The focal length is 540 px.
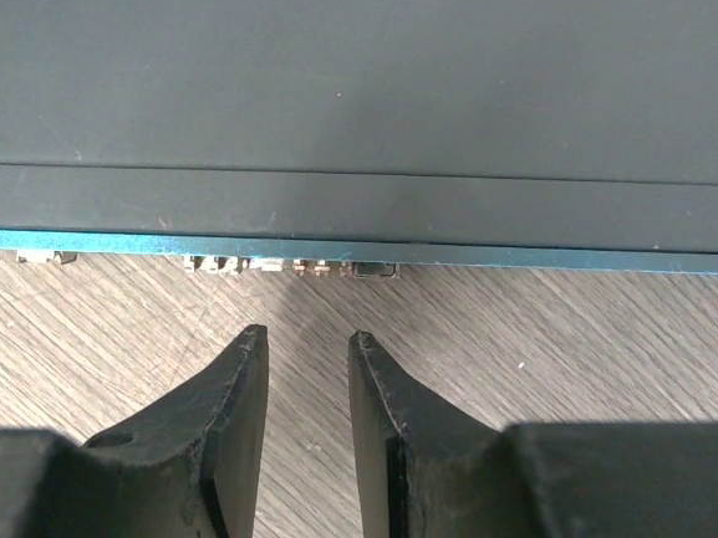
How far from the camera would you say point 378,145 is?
0.125 meters

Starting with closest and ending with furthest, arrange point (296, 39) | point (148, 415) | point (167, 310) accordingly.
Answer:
point (148, 415), point (296, 39), point (167, 310)

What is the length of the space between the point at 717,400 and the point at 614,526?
0.179 metres

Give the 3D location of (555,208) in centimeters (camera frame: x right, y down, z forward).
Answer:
(4.5, -1.4, 12.8)

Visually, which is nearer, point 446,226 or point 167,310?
point 446,226

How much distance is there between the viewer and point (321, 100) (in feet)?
0.405

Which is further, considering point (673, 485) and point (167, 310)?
point (167, 310)

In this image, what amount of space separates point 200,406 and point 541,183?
90 millimetres

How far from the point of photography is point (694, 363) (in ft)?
0.579

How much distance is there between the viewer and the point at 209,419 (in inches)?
3.20

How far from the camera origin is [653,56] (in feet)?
0.413

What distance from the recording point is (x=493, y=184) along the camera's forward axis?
0.415 ft

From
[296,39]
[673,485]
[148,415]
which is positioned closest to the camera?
[673,485]

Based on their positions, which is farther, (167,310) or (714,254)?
(167,310)

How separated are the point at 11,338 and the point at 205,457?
5.50 inches

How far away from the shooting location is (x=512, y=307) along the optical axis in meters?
0.173

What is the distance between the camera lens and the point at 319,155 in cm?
12.5

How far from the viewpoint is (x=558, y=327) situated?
0.571ft

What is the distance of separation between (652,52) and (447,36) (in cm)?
4.6

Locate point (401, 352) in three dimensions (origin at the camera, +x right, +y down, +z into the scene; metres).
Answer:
(0.013, 0.027, 0.173)

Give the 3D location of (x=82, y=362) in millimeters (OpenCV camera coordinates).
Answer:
(-91, 31, 169)

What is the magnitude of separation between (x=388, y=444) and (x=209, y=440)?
2.4 centimetres

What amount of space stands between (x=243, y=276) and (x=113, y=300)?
0.043 metres
